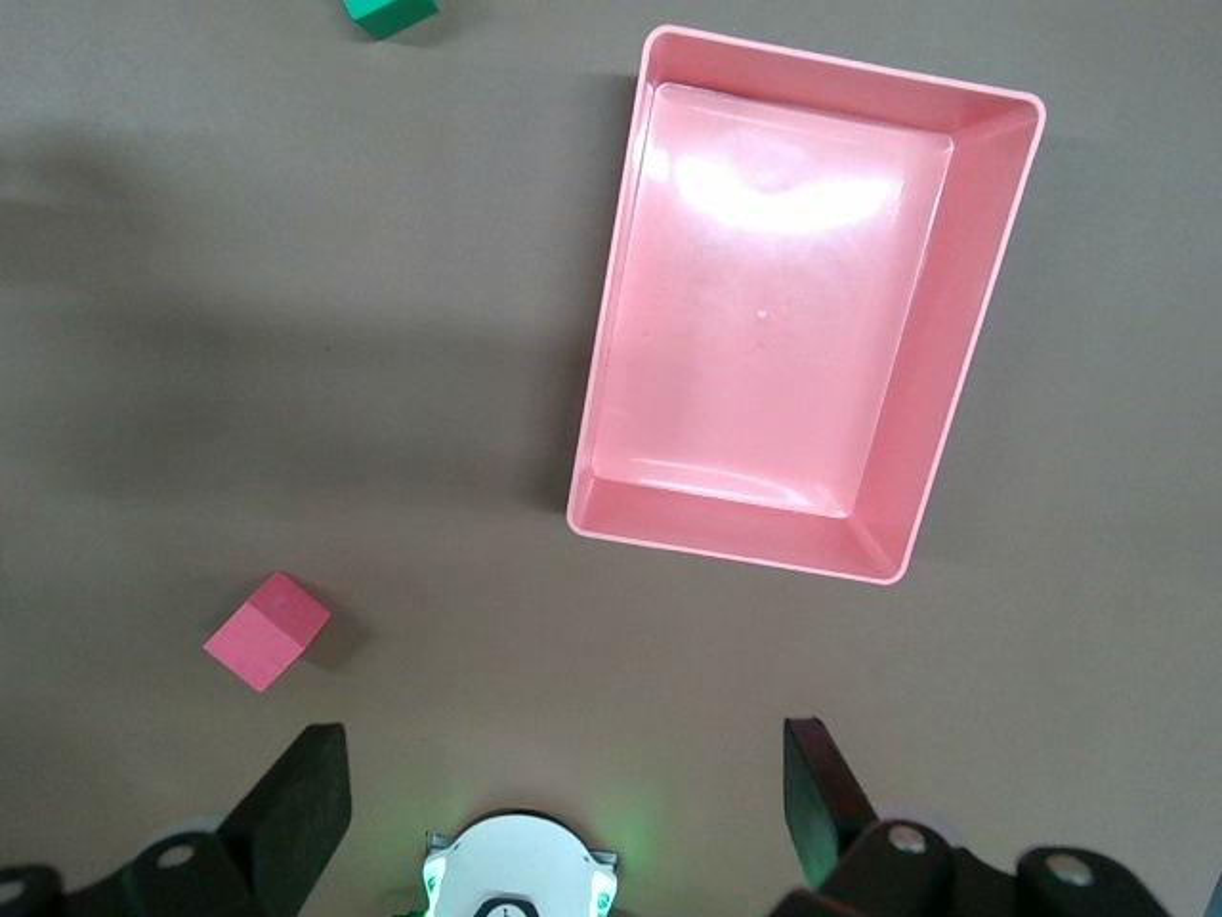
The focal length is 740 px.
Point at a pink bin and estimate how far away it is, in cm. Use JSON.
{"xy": [816, 214], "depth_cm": 54.4}
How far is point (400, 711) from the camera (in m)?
0.679
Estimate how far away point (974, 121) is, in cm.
48.3
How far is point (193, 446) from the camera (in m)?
0.608
